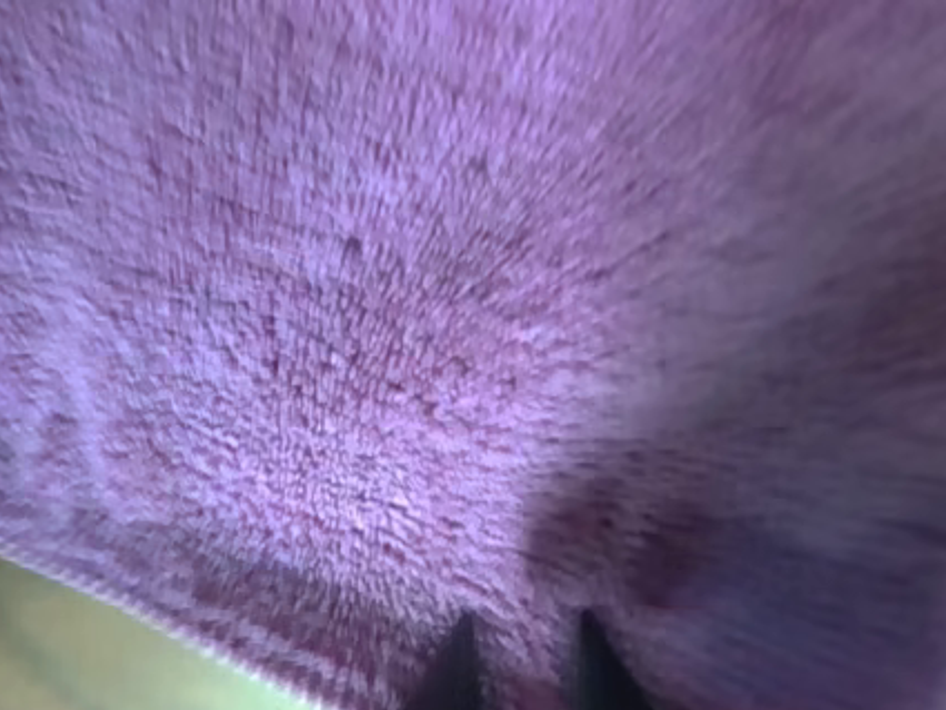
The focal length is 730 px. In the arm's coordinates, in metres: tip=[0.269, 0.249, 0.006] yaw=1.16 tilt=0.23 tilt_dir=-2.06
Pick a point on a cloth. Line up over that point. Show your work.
Cloth: at (372, 314)
Spot straight below the gripper: (535, 601)
Error right in the picture ~ -0.022 m
Error up in the picture ~ 0.042 m
Picture right, in the arm's axes = (cos(yaw), sin(yaw)) = (cos(1.16), sin(1.16)) = (0.399, 0.917)
Picture up, in the arm's axes = (-sin(yaw), cos(yaw)) = (-0.917, 0.399)
Move = error right * picture right + error up * picture up = -0.022 * (0.399, 0.917) + 0.042 * (-0.917, 0.399) = (-0.047, -0.003) m
Target = tip + move = (0.269, 0.249) + (-0.047, -0.003) = (0.222, 0.246) m
Distance to move = sqrt((-0.047)**2 + (-0.003)**2) = 0.047 m
Lined up before the move (within 0.02 m)? 0.047 >= 0.02, so no
